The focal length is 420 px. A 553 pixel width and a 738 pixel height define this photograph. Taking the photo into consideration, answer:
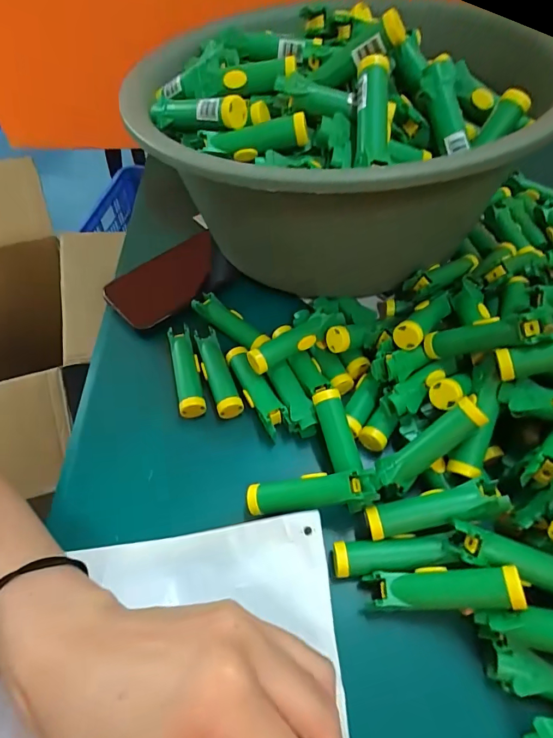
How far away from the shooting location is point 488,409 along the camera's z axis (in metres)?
0.261

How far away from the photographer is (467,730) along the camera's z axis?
0.220 metres

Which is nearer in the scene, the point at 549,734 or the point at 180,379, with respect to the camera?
the point at 549,734

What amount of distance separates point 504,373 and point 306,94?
22.0cm

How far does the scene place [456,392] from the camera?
26.4 cm

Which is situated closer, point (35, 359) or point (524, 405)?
point (524, 405)

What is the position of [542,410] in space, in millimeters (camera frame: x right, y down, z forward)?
(157, 25, 248)

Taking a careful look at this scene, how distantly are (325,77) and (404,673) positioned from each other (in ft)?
1.245

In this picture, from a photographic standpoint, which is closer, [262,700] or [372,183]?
[262,700]

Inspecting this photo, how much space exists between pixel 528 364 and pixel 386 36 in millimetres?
222

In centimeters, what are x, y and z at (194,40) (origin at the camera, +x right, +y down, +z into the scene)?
(-7.3, -29.4, 37.7)

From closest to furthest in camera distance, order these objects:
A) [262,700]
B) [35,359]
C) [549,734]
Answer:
[262,700], [549,734], [35,359]

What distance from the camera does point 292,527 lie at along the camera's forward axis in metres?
0.247

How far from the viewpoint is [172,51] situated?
378 mm

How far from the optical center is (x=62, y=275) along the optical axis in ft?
2.390

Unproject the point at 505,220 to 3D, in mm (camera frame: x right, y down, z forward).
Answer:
(232, -150, 427)

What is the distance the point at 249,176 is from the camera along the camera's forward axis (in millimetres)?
241

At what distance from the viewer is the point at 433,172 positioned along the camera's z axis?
0.230m

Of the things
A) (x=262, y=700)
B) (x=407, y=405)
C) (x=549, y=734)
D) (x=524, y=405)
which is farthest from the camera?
(x=407, y=405)

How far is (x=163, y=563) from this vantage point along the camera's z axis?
0.852 ft

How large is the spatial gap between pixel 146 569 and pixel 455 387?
0.222 meters

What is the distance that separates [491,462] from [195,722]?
0.228 metres

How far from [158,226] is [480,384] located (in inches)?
15.12
